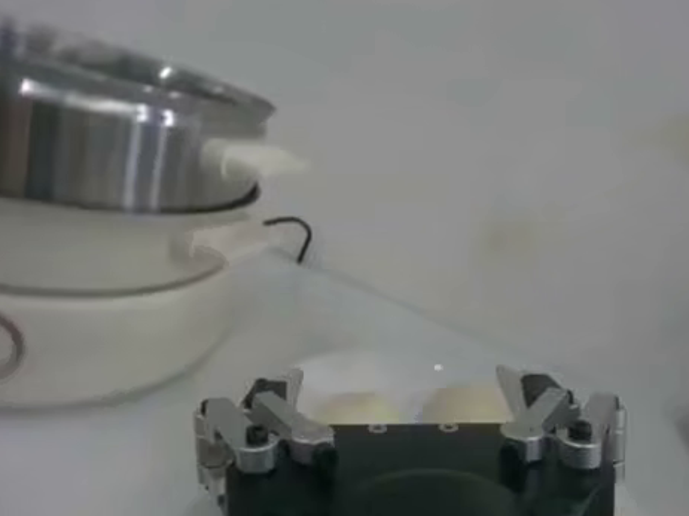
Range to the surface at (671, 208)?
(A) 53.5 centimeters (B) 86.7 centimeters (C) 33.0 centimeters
A
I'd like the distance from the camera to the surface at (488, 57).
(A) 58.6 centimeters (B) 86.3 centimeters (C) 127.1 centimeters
A
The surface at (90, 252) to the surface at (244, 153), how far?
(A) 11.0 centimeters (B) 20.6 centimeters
A
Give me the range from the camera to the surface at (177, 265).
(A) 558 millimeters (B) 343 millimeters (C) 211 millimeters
B
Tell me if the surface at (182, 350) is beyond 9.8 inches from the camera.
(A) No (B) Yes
B
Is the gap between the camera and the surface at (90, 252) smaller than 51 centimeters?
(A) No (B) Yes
B
